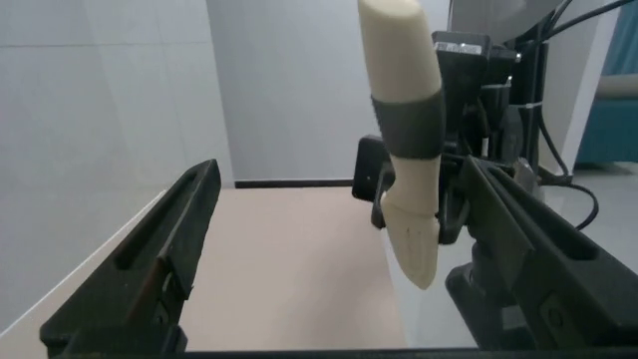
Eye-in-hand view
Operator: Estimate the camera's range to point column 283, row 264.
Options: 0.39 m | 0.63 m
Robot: 0.63 m
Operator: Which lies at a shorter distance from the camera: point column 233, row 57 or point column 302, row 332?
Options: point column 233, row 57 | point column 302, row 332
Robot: point column 302, row 332
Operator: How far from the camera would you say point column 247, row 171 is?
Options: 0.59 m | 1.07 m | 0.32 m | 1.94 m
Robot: 1.94 m
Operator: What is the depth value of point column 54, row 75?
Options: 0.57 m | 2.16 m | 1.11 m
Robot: 0.57 m
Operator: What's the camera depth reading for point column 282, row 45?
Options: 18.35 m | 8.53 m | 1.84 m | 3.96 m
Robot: 1.84 m
